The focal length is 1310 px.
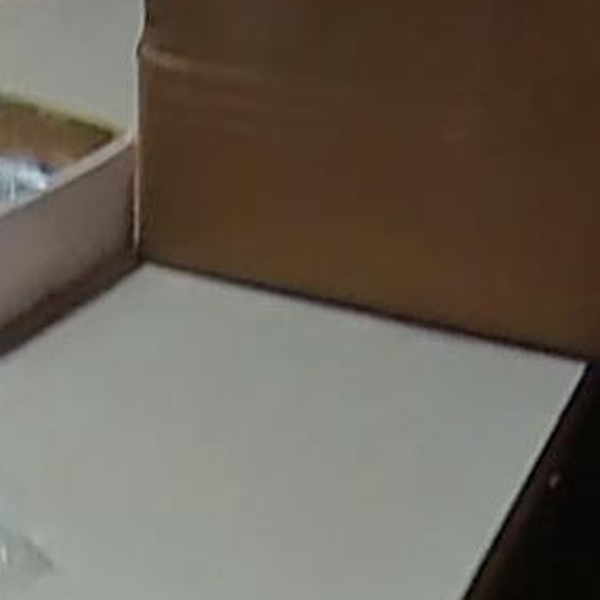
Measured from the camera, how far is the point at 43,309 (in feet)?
2.362

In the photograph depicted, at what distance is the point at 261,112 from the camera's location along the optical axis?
0.712 metres

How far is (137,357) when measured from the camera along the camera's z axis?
69.6 centimetres

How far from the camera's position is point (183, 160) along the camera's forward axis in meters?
0.733

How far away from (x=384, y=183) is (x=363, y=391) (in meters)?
0.126

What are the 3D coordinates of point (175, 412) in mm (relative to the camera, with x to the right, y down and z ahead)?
(-67, 60, 692)

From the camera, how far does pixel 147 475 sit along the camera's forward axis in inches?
26.78

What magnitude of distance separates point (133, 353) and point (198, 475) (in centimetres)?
7.4

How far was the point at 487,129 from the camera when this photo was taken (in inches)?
28.98

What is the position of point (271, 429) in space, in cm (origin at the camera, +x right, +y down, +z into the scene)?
(-1.5, 6.9, 69.9)

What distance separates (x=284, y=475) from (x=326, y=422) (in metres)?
0.036

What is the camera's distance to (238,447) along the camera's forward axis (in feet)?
2.274

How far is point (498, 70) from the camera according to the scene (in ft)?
2.318

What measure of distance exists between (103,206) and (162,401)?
11.4 centimetres

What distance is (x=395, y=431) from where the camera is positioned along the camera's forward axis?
27.76 inches

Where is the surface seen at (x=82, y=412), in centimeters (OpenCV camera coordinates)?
(-11.3, 5.8, 67.5)
